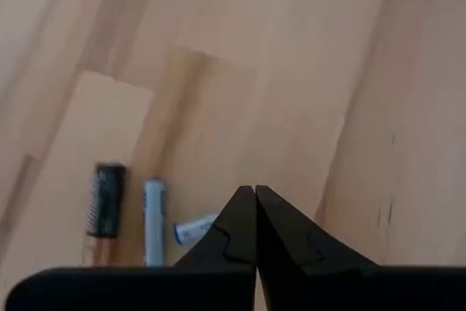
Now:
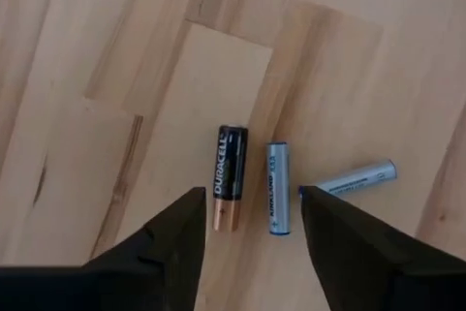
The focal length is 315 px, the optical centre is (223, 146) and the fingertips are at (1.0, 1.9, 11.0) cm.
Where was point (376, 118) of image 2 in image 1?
[253, 154]
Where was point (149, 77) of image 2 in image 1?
[41, 118]
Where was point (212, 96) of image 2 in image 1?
[98, 136]
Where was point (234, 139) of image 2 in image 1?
[107, 175]
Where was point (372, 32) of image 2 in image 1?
[246, 75]
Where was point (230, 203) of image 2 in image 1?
[102, 241]
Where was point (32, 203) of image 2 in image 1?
out of view
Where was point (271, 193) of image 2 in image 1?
[144, 230]
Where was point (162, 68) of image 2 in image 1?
[53, 110]
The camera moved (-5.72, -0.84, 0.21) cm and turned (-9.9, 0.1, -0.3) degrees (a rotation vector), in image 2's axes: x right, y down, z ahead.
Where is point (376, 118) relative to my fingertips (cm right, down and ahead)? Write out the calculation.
Match in image 1: (253, 154)
Lens distortion: small
Corrected for the turn = (253, 154) rotated by (9.9, -0.1, 0.3) degrees = (253, 99)
Shift in x = 253 - 376 = -123 px
Pixels from centre = 253 - 223 = 30 px
Depth = (focal length * move right - pixels from centre * move ahead) / shift = (315 * (-5.72) - 30 * 0.21) / (-123) = (-1801.8 - 6.3) / (-123) = -1808.1 / (-123) = 14.7 cm
Right of the camera = (x - centre x) * depth / focal length = (376 - 223) * 14.7 / 315 = 7.1 cm
Down from the camera = (y - centre y) * depth / focal length = (118 - 146) * 14.7 / 315 = -1.3 cm
Offset = (right, down, depth) - fingertips = (7.1, -1.3, 14.7) - (1.0, 1.9, 11.0) = (6.1, -3.2, 3.7) cm
Would closing now pinch that exact spot? no
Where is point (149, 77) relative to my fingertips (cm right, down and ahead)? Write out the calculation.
Match in image 1: (41, 118)
Lens distortion: small
Corrected for the turn = (41, 118) rotated by (9.9, -0.1, 0.3) degrees = (35, 61)
Shift in x = 35 - 149 = -114 px
Pixels from centre = 35 - 223 = -188 px
Depth = (focal length * move right - pixels from centre * move ahead) / shift = (315 * (-5.72) - (-188) * 0.21) / (-114) = (-1801.8 - (-39.48)) / (-114) = -1762.32 / (-114) = 15.5 cm
Right of the camera = (x - centre x) * depth / focal length = (149 - 223) * 15.5 / 315 = -3.6 cm
Down from the camera = (y - centre y) * depth / focal length = (77 - 146) * 15.5 / 315 = -3.4 cm
Offset = (right, down, depth) - fingertips = (-3.6, -3.4, 15.5) - (1.0, 1.9, 11.0) = (-4.6, -5.3, 4.5) cm
Would closing now pinch that exact spot? no
